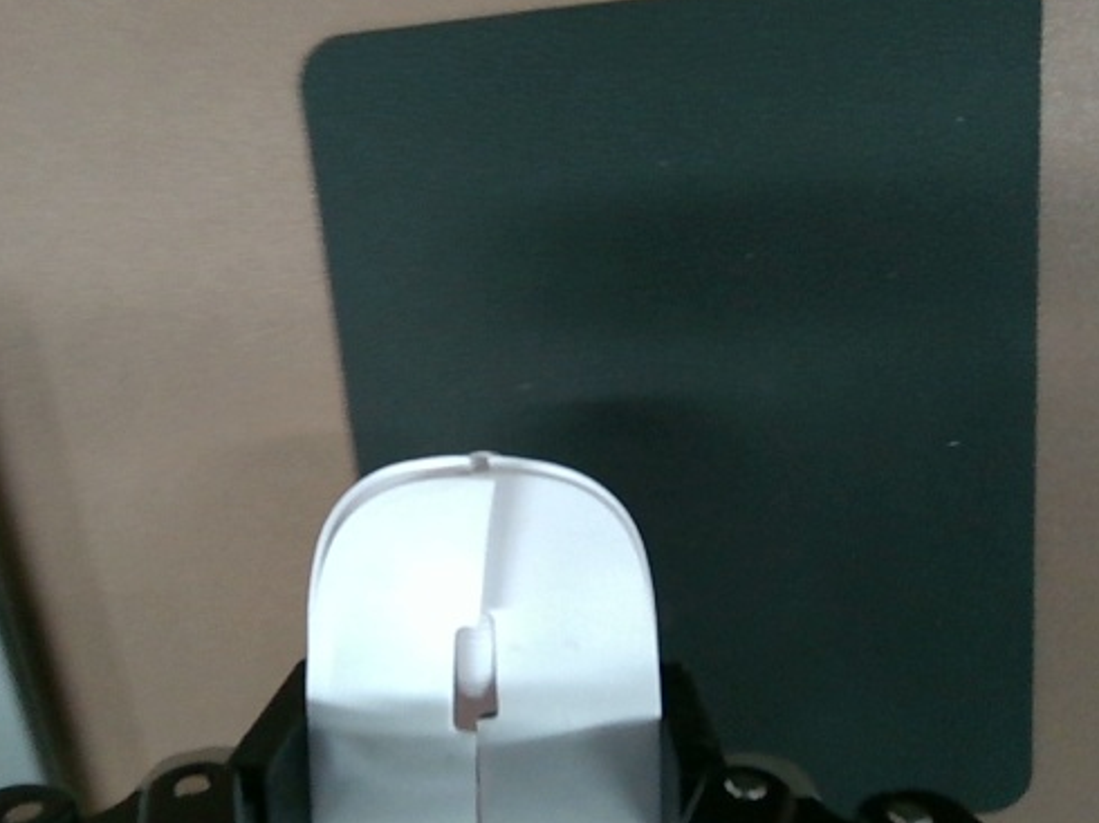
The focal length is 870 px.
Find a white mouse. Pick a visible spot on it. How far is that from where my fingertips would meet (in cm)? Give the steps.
Where the fingertips would meet: at (490, 735), depth: about 16.4 cm
White mouse: at (485, 705), depth: about 12.8 cm
Ahead = object depth - fingertip depth = 12.8 - 16.4 = -3.6 cm
Right of the fingertips: about 0.2 cm
Down from the fingertips: about -1.8 cm
Straight-line distance = sqrt(ahead^2 + right^2 + down^2) = sqrt((-3.6)^2 + 0.2^2 + (-1.8)^2) = 4.0 cm
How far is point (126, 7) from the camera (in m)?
0.193
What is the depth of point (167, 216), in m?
0.202
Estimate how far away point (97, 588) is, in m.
0.222
